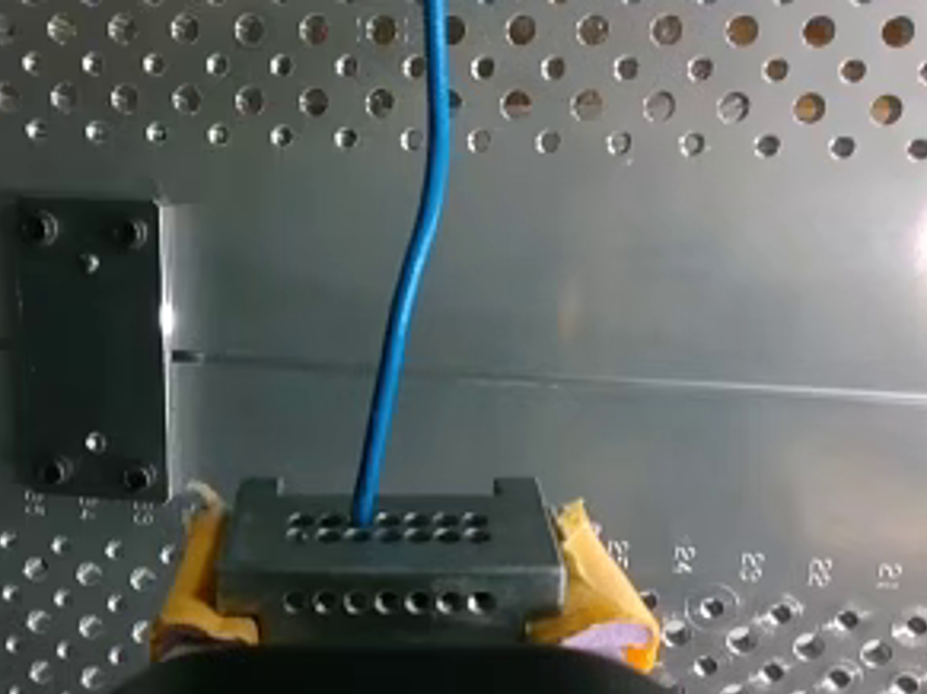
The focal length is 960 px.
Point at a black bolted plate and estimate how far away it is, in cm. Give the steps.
Location: (87, 342)
Opposite edges: (87, 198), (87, 495)
Apparent span = 495 - 198 = 297 px
Actual span ≈ 9.9 cm
Distance from the camera = focal length · actual span / apparent span = 960 · 9.9 / 297 = 32.0 cm
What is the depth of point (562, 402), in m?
0.30
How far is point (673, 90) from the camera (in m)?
0.27
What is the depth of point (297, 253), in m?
0.30
